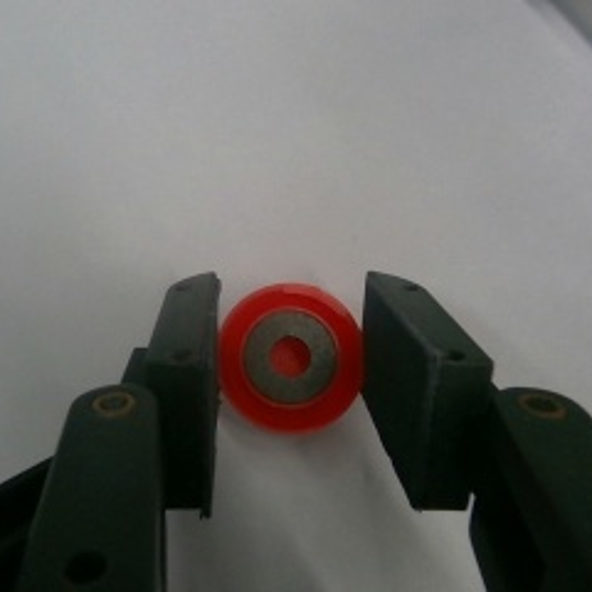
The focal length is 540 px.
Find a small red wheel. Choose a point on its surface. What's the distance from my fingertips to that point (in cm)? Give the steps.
Where the fingertips would meet: pixel (283, 326), depth ≈ 11.2 cm
Small red wheel: pixel (289, 336), depth ≈ 9.3 cm
Forward = object depth - fingertip depth = 9.3 - 11.2 = -1.9 cm
Right of the fingertips ≈ 0.0 cm
Down from the fingertips ≈ 0.1 cm
Distance = sqrt(forward^2 + right^2 + down^2) = sqrt((-1.9)^2 + 0.0^2 + 0.1^2) = 1.9 cm
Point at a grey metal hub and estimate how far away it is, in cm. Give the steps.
Position in the image: (287, 388)
Edge pixels: (245, 357), (336, 357)
Apparent span = 336 - 245 = 91 px
Physical span ≈ 1.6 cm
Depth = focal length * physical span / apparent span = 540 * 1.6 / 91 = 9.5 cm
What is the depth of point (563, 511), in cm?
5.1
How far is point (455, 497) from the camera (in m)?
0.075
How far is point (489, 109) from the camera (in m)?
0.133
